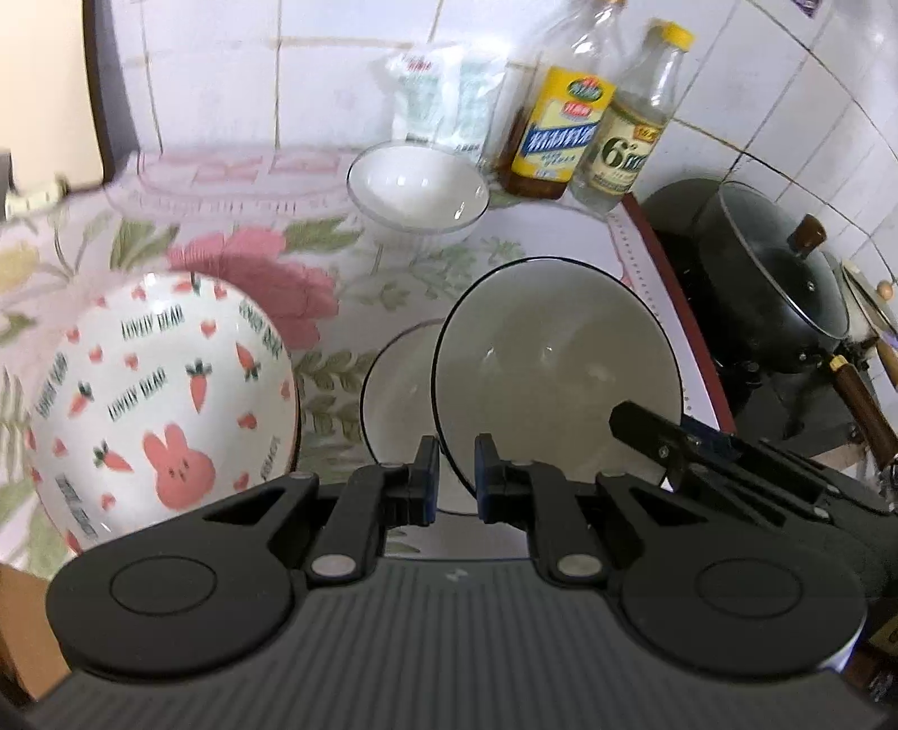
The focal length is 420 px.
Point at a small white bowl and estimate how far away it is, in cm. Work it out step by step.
Position in the image: (413, 194)
Endpoints: (347, 188), (488, 202)
Apparent size = √((488 − 347)² + (202 − 188)²) = 142 px
Actual size ≈ 11.6 cm
Distance = focal length × actual size / apparent size = 420 × 11.6 / 142 = 34.3 cm
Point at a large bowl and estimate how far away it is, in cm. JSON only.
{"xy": [547, 343], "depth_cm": 20.3}
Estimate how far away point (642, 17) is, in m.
0.302
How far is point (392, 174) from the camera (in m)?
0.357
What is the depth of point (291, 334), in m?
0.299
